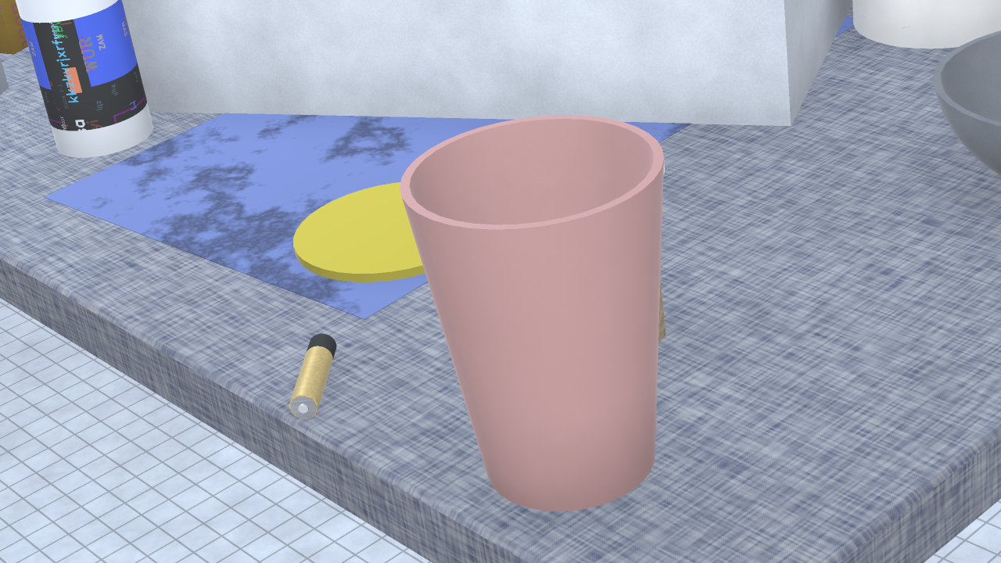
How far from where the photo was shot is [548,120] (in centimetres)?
53.5

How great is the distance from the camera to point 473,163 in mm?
535

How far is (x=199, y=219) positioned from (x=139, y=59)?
157mm

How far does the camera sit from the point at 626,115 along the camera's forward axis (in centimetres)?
79.5

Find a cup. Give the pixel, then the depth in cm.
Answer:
(548, 298), 48.1 cm

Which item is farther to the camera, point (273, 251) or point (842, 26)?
point (842, 26)

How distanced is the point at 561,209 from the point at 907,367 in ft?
0.446

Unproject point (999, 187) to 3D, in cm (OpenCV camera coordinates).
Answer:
(20.6, -3.9, 68.6)

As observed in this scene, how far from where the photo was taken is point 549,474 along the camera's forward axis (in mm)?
520

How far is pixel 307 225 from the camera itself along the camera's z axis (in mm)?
732

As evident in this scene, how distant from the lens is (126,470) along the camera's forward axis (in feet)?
6.853

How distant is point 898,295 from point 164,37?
0.430 metres

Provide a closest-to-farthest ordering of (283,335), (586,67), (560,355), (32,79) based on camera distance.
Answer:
(560,355), (283,335), (586,67), (32,79)

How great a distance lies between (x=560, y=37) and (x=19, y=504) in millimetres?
1464

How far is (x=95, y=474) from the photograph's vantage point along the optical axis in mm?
2090

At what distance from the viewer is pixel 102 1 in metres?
0.820

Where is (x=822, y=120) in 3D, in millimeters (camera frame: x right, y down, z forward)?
(149, -74, 768)

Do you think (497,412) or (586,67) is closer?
(497,412)
